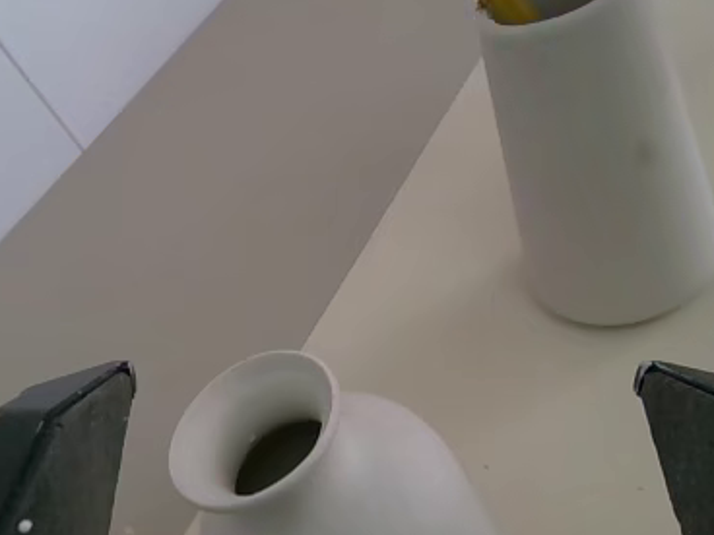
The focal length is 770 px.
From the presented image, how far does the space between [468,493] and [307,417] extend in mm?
55

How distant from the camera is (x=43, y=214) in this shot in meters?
0.689

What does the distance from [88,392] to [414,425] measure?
134 millimetres

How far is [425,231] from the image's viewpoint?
0.441 meters

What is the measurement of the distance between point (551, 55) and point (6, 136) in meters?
0.568

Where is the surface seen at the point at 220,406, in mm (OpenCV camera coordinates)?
(-36, 37, 198)

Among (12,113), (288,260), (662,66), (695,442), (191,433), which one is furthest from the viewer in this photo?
(12,113)

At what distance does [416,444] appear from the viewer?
0.201 m

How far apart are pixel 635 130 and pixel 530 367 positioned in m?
0.114

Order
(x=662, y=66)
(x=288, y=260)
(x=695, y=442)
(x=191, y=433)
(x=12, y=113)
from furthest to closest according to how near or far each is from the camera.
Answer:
(x=12, y=113) → (x=288, y=260) → (x=662, y=66) → (x=191, y=433) → (x=695, y=442)

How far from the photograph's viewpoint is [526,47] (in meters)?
0.263

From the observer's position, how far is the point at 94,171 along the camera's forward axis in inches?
27.85

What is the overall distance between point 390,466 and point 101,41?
691 mm

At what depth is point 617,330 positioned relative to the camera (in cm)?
33.6

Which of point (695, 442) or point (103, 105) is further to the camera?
point (103, 105)

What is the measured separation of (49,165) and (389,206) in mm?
400

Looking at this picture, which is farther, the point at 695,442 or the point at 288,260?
the point at 288,260

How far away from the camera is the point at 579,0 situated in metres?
0.294

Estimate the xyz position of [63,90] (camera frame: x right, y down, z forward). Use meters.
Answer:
(-0.281, -0.169, 0.729)

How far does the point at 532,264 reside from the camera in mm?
339

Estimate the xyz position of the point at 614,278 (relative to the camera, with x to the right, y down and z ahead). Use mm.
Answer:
(103, 5, 313)

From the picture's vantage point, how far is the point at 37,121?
2.321 ft

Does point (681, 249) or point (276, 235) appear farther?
point (276, 235)
